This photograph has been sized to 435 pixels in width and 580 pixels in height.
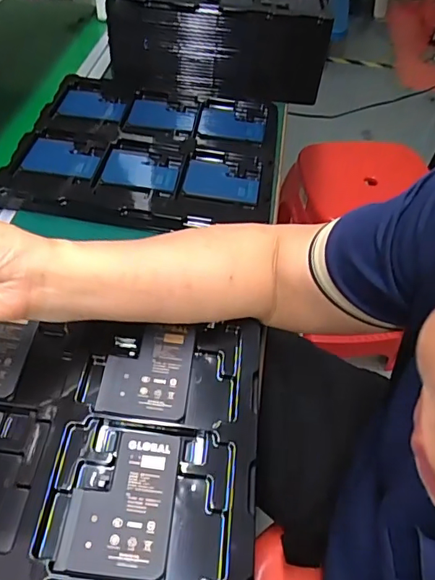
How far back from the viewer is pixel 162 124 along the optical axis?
0.665 meters

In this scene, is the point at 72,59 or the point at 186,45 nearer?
the point at 186,45

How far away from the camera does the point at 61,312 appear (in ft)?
1.160

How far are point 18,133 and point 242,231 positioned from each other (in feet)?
3.086

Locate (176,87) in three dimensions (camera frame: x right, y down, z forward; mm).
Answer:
(-63, -314, 745)

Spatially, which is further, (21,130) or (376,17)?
(376,17)

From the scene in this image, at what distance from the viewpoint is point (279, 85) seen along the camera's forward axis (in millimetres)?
748

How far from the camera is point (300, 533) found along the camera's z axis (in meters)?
0.555

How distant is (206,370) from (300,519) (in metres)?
0.263

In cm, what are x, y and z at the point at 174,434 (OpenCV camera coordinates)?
(-3.2, 10.5, 36.6)

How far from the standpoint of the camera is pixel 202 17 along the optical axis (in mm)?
655

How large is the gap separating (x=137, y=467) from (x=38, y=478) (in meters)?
0.066

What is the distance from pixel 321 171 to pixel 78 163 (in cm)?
58.9

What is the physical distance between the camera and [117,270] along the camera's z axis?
36.1 centimetres

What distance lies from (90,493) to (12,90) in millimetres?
1014

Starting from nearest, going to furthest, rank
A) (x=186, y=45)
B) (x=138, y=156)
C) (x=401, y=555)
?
(x=401, y=555)
(x=138, y=156)
(x=186, y=45)

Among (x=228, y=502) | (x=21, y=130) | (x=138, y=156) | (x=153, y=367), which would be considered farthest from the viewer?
(x=21, y=130)

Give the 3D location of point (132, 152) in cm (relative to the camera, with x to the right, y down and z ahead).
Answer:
(-10.9, -17.6, 62.0)

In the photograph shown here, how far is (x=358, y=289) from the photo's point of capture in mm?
348

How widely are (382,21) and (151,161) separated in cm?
216.1

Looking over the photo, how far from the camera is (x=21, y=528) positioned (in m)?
0.319

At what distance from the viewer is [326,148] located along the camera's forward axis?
1049 millimetres

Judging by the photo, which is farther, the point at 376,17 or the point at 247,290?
the point at 376,17
